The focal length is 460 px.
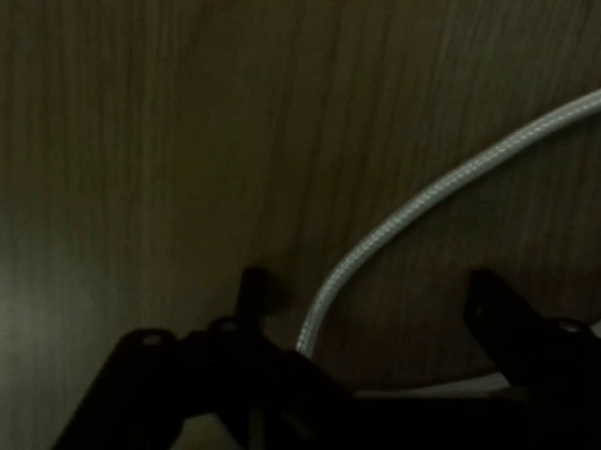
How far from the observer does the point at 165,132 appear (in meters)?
0.145

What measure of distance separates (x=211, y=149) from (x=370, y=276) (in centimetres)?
7.1

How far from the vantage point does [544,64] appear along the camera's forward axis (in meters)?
0.144

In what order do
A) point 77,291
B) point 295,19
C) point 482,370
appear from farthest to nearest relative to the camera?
point 482,370 > point 77,291 > point 295,19

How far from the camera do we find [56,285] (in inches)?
6.30

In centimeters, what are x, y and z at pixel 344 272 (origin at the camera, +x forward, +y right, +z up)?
(15.9, 1.5, -1.6)

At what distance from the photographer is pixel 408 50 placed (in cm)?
14.1

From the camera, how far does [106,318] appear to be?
166 millimetres

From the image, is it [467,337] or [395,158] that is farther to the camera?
[467,337]

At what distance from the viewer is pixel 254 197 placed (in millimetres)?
153

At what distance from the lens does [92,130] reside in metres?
0.143

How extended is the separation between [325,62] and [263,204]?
0.049 metres

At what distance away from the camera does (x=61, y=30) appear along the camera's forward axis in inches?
5.24

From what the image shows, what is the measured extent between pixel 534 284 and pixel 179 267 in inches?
5.05

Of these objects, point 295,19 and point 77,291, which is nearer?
point 295,19

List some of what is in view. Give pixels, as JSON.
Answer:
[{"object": "white rope", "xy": [442, 190]}]

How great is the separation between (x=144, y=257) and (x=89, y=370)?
0.053 meters

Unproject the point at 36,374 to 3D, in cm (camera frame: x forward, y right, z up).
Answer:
(17.2, -10.1, -5.7)
